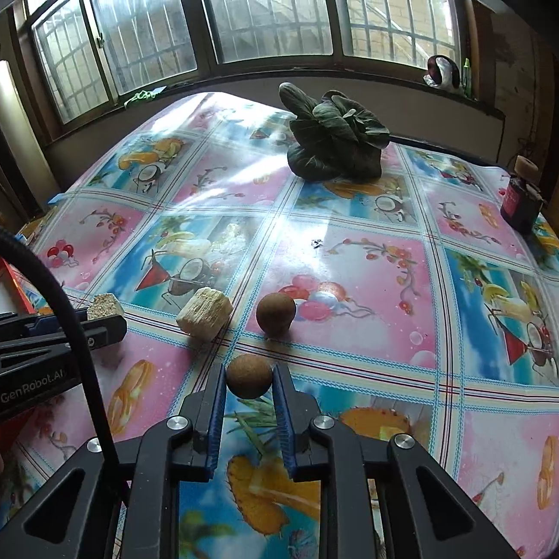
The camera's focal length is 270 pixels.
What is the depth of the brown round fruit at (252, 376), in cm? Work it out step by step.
Real size ≈ 2.1 cm
Edge pixels: (225, 376), (272, 376)
Size in the image = 272 - 225 = 47 px
Depth = focal length * real size / size in the image = 270 * 2.1 / 47 = 12.1 cm
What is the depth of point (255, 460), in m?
0.121
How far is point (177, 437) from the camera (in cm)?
7.2
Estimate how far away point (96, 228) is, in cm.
27.8
